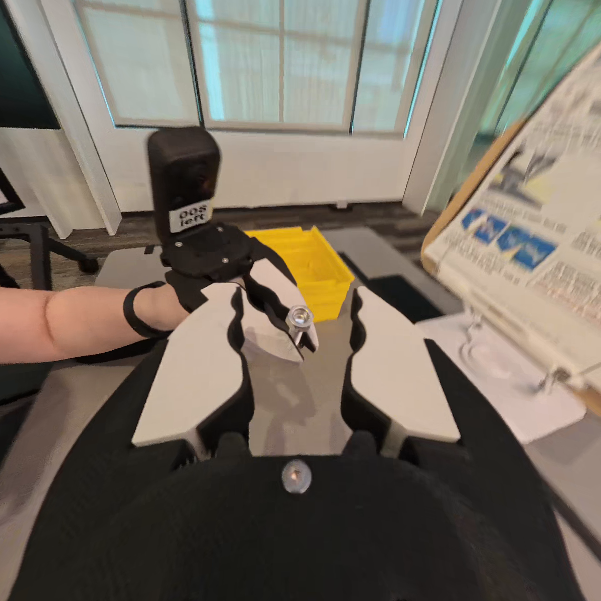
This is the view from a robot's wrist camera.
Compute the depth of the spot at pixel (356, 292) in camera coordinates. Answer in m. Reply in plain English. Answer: The depth of the spot at pixel (356, 292) is 0.120 m.
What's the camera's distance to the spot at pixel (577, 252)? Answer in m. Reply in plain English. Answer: In camera coordinates, the spot at pixel (577, 252) has a depth of 0.270 m.
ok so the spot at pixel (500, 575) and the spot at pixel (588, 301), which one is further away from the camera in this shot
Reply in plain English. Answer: Of the spot at pixel (500, 575) and the spot at pixel (588, 301), the one farther from the camera is the spot at pixel (588, 301).
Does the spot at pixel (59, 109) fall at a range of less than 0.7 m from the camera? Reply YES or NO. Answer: NO.
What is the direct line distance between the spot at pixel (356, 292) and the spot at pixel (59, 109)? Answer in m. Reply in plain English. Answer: The distance of the spot at pixel (356, 292) from the spot at pixel (59, 109) is about 2.597 m.
